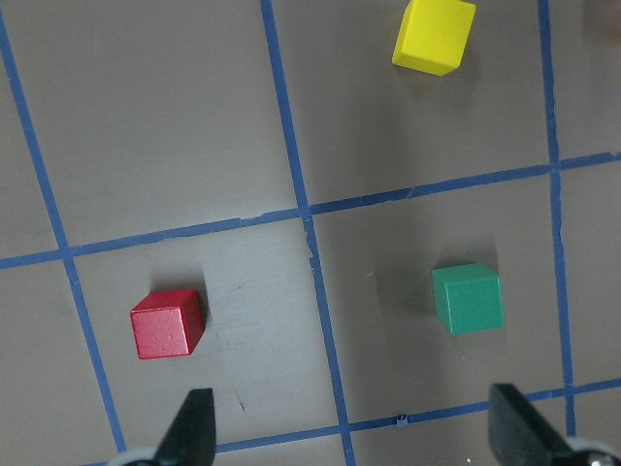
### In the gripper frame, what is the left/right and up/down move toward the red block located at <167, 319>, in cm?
Left by 14.5 cm / down by 4.7 cm.

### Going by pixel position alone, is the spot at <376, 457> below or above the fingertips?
Below.

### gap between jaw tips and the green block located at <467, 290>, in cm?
Roughly 26.9 cm.

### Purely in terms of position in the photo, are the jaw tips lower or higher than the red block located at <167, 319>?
Lower.

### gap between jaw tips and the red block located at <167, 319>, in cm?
Roughly 28.4 cm.

